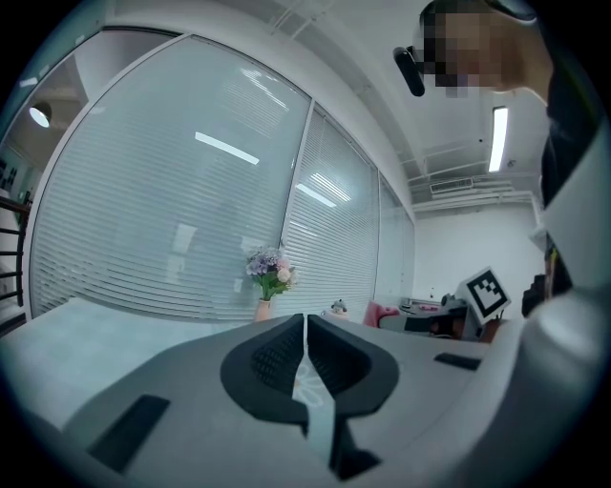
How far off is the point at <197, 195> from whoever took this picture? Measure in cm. Depth: 44.8 cm.
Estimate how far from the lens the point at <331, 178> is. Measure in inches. The point at <331, 178> sits about 38.1 in away.
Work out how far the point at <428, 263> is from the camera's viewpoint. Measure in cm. 266.5 cm.
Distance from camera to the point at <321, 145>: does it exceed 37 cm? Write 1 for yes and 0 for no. 1
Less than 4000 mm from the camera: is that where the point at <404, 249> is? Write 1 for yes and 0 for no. 1
